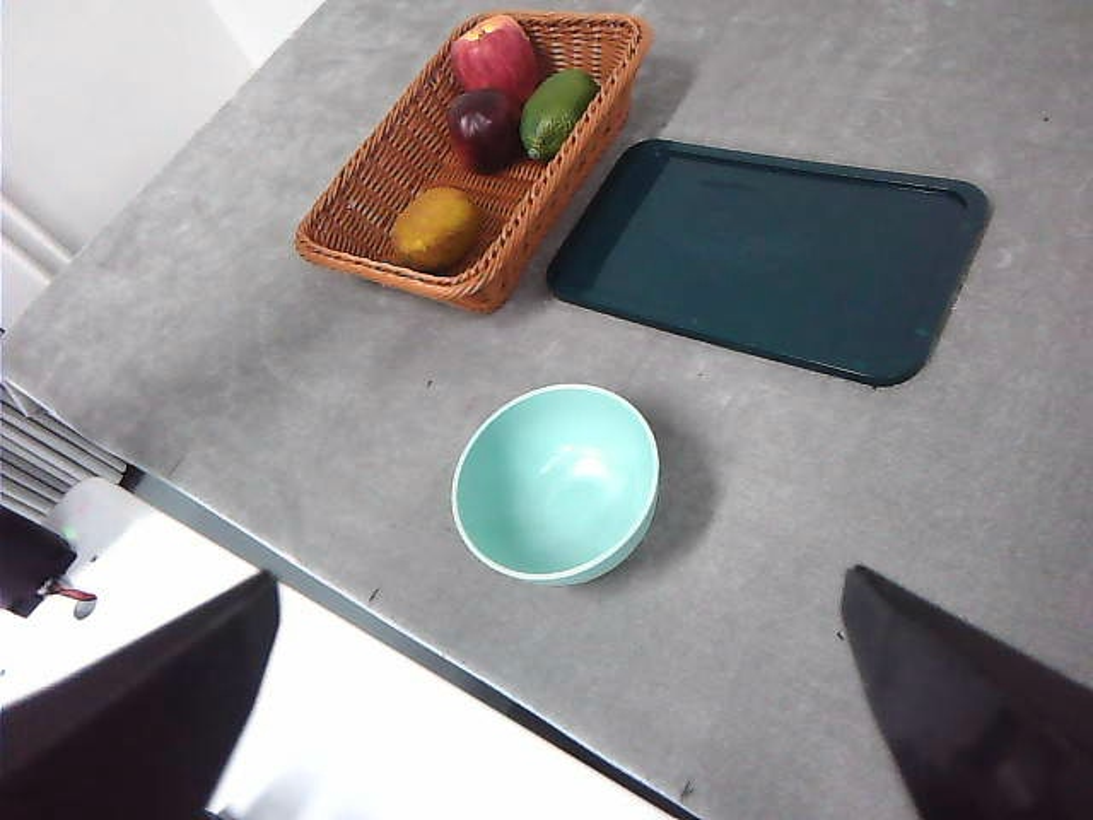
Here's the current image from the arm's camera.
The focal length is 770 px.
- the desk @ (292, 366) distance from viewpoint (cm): 61.1
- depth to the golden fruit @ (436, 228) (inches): 22.3
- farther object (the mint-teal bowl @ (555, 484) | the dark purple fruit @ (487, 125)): dark purple fruit
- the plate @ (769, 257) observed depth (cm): 52.4
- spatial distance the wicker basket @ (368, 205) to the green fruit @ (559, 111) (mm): 175
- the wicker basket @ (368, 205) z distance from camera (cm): 63.5
